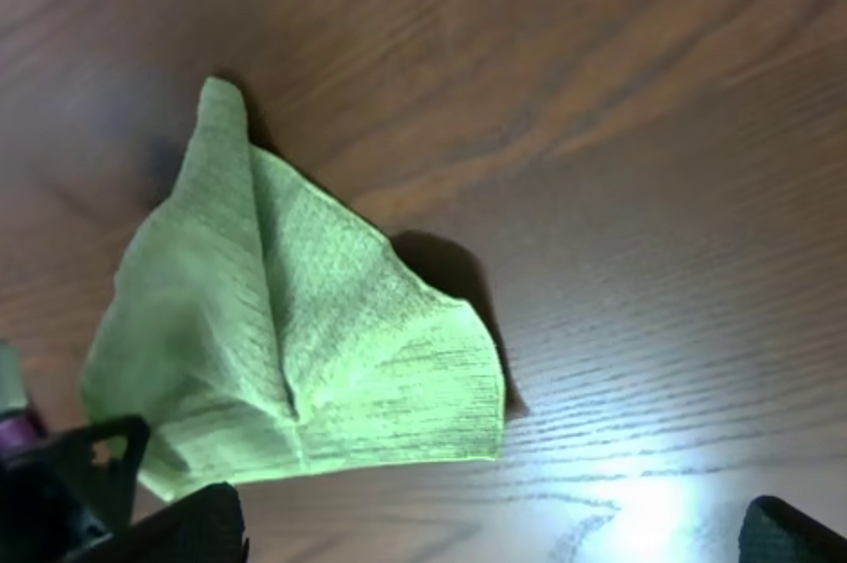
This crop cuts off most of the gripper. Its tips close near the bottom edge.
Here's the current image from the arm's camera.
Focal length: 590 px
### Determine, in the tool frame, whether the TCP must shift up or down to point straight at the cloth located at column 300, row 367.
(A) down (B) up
(A)

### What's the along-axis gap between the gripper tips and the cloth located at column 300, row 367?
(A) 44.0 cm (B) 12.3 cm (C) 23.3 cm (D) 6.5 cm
(C)

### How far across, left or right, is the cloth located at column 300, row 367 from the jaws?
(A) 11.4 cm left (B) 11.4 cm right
(A)

